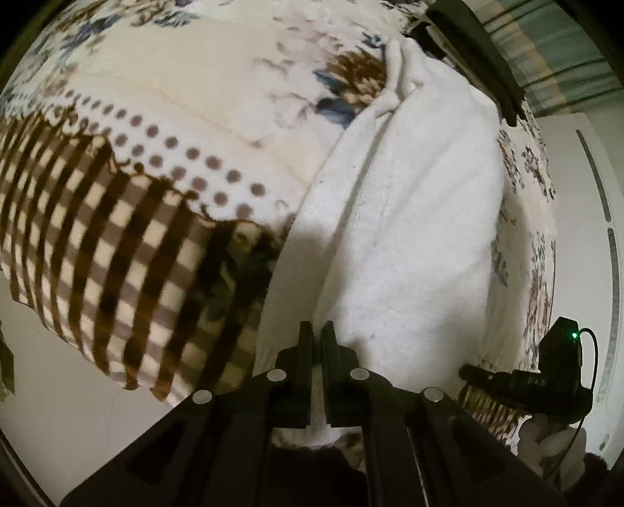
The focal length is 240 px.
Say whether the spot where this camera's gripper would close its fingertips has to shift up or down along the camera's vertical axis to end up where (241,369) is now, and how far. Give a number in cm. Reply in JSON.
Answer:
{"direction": "down", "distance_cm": 3.8}

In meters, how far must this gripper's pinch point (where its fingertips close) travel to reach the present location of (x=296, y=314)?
0.025

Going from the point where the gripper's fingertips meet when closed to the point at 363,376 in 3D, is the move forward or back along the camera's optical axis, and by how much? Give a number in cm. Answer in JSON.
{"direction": "back", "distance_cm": 5.3}

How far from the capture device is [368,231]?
0.160m

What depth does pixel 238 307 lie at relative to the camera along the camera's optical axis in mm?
155

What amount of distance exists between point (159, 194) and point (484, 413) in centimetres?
37.5

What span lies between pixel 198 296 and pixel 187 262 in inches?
0.95

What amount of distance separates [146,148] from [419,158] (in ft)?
0.741

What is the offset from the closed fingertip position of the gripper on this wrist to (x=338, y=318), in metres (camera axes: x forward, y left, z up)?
(0.011, -0.014, 0.003)

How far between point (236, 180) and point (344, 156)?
8.5cm

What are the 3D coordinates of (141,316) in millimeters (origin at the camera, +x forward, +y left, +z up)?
(132, 121, -35)

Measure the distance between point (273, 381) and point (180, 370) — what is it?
111 millimetres

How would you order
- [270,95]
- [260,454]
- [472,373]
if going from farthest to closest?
[472,373] > [270,95] > [260,454]

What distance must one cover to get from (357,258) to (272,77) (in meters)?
0.190

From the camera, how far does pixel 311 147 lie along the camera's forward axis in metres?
0.186

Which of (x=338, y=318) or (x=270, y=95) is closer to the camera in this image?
(x=338, y=318)

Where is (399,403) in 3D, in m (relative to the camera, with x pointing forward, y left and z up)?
(0.061, -0.026, -0.042)

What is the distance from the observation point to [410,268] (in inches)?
7.06

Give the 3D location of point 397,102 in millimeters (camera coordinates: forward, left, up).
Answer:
(198, -87, 173)

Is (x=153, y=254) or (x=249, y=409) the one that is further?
(x=153, y=254)

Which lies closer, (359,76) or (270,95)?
(270,95)

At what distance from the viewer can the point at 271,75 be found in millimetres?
173

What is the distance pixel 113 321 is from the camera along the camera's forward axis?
12.3 cm

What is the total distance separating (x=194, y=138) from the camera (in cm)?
14.7

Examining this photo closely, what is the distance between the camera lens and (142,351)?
5.22 inches

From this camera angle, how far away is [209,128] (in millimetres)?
152

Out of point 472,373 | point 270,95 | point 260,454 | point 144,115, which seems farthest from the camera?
point 472,373
